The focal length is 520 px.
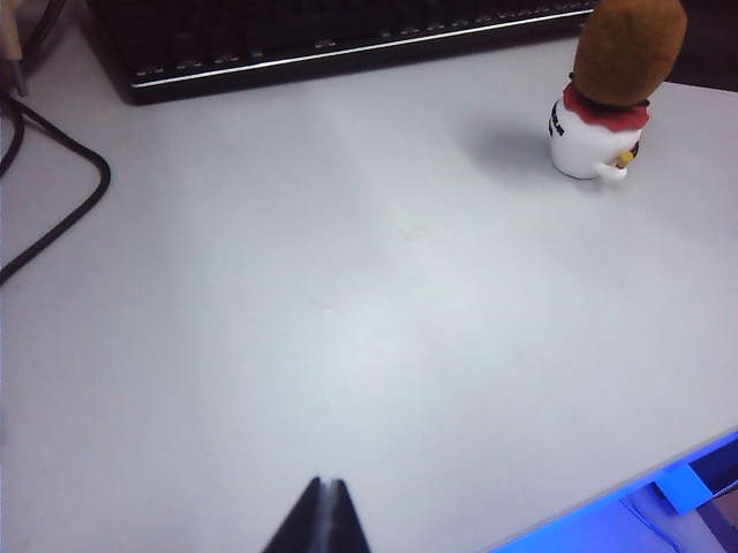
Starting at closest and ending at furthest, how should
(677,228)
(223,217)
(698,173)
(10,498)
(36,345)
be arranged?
(10,498) < (36,345) < (223,217) < (677,228) < (698,173)

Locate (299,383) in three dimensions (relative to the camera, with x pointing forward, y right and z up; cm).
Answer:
(21.2, -3.2, -4.3)

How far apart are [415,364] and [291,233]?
0.318 feet

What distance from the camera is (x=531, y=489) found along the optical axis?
0.639ft

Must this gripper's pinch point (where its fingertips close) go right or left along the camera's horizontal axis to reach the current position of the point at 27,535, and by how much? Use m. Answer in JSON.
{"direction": "left", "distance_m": 0.101}

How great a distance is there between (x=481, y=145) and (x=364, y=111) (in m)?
0.083

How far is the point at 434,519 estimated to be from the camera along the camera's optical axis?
0.601ft

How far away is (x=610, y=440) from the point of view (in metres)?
0.212

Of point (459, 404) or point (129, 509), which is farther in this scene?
point (459, 404)

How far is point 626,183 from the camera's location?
0.338m

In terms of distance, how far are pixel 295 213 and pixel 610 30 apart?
18.3 cm

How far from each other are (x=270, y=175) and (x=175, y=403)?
14.6 cm

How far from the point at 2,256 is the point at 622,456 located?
278 millimetres

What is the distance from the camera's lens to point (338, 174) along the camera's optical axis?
30.7 cm

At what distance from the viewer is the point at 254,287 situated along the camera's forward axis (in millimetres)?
242

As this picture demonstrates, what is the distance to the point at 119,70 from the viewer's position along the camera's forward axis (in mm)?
353

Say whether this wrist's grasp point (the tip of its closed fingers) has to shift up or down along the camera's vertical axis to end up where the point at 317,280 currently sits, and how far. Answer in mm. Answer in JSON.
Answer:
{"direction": "up", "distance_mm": 37}

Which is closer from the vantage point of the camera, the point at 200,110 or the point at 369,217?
the point at 369,217

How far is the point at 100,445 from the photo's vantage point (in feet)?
0.609

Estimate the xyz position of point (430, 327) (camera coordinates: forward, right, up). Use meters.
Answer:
(0.239, 0.024, -0.023)

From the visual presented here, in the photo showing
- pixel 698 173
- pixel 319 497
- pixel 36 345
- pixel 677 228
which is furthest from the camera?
pixel 698 173

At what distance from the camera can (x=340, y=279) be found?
252 millimetres

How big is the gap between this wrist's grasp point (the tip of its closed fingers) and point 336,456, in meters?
0.103

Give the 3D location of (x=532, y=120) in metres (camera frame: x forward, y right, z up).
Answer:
(0.378, 0.110, 0.114)

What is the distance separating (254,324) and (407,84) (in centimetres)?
24.4

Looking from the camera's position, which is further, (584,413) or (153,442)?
(584,413)

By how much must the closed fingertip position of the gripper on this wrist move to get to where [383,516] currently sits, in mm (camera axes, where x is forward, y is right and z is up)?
(87, 11, -45)
